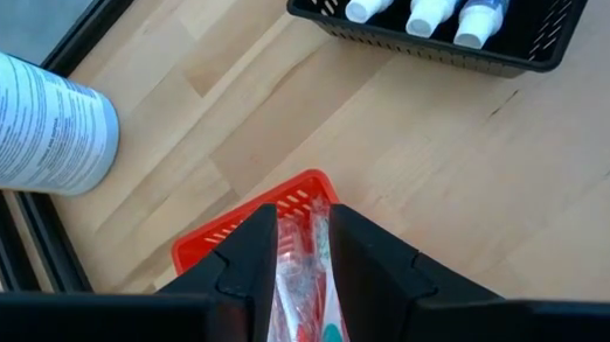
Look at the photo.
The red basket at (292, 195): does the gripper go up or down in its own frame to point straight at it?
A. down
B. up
A. down

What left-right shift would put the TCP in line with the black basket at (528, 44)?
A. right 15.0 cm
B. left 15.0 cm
A. right 15.0 cm

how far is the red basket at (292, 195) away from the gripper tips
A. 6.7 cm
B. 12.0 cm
B. 12.0 cm

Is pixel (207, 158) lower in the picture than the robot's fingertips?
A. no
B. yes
A. no

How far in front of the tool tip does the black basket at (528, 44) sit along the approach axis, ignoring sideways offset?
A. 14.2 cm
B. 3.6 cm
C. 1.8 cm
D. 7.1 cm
A. 14.2 cm

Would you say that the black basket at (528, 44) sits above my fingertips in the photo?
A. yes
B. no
A. yes

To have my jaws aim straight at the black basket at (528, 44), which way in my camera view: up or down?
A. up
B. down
A. up

